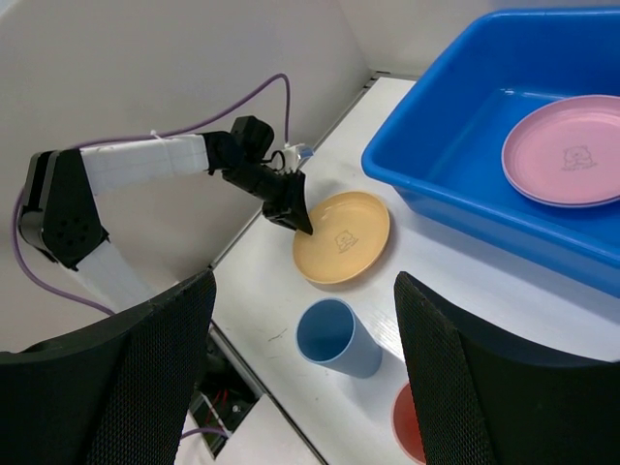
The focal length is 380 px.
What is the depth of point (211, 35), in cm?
72.9
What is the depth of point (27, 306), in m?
0.705
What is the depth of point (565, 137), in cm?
58.1
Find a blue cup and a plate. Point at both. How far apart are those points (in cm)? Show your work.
Blue cup: at (332, 338), depth ≈ 54.9 cm
Plate: at (350, 222), depth ≈ 72.4 cm
Gap in the image plane ≈ 17.6 cm
Depth gap = 72.4 − 54.9 = 17.5 cm
Straight-line distance = √(gap in the image plane² + depth gap²) = √(17.6² + 17.5²) = 24.8 cm
